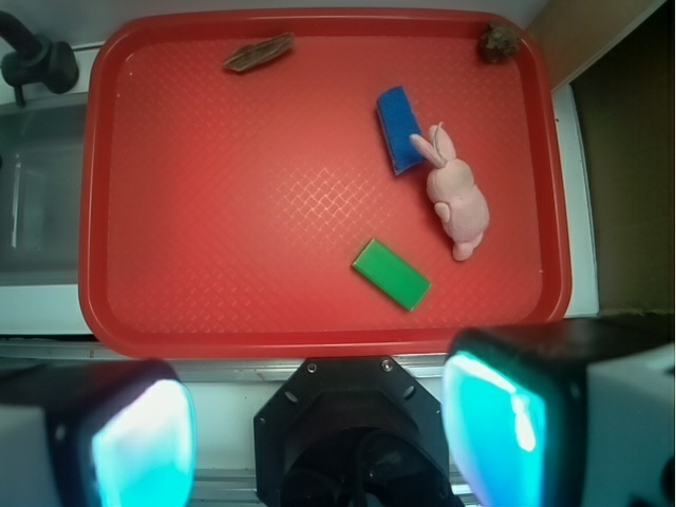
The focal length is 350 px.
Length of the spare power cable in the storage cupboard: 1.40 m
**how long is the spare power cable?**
The spare power cable is 1.40 m long.

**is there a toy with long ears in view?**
Yes, there is.

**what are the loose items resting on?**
They're on a red plastic tray with a textured surface.

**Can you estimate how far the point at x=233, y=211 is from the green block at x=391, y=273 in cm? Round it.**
14 centimetres.

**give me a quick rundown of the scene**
A red tray holds a pink bunny toy, a blue block, a green block, a brown woody piece and a small dark brown lump. The gripper's two fingers show at the bottom, with a bluish glow on them. There's a grey basin with a black fixture off to the left.

